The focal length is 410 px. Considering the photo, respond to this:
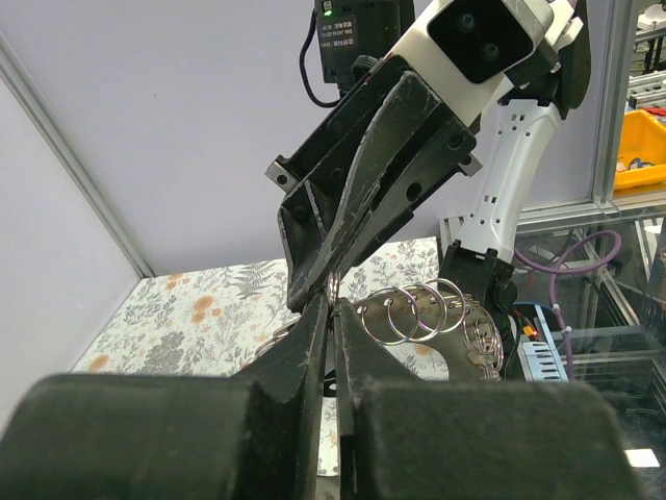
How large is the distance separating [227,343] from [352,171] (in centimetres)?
59.9

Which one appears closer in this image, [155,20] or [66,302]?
[155,20]

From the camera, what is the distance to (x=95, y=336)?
2.792 feet

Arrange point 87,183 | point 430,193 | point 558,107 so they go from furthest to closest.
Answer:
point 87,183 > point 558,107 > point 430,193

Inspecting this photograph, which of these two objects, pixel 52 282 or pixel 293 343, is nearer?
pixel 293 343

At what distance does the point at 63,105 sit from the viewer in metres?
0.790

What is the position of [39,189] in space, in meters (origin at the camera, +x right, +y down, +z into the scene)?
(-0.584, -0.131, 0.786)

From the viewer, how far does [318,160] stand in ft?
0.753

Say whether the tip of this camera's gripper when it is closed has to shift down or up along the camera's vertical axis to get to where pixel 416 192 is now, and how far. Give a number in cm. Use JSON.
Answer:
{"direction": "up", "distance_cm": 5.0}

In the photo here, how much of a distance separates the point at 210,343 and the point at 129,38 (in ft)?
1.822

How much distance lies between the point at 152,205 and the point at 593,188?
2.965 feet

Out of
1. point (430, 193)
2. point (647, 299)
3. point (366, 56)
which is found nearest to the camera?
point (430, 193)

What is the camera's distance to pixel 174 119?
780 mm

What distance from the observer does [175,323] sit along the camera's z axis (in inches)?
31.65

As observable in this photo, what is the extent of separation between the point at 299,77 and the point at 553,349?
58.7 centimetres

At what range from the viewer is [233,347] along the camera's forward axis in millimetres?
701

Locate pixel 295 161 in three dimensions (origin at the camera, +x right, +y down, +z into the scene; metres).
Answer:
(-0.023, -0.053, 0.231)

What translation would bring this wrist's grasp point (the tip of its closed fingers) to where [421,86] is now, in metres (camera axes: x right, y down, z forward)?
(0.044, -0.097, 0.038)

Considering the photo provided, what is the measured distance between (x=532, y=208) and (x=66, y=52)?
0.920m

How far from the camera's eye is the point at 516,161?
48.1 centimetres

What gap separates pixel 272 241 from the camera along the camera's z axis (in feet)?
3.036

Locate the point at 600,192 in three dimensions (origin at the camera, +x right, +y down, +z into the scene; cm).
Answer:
(48.6, -11.6, 73.3)

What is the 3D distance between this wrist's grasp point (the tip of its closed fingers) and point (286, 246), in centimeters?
6.3

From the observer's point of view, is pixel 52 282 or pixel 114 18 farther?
pixel 52 282

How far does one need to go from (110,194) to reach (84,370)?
0.385 metres

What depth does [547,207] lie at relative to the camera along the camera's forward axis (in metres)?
0.787

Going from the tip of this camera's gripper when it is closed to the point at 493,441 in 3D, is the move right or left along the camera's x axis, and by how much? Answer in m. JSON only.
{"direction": "right", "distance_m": 0.016}
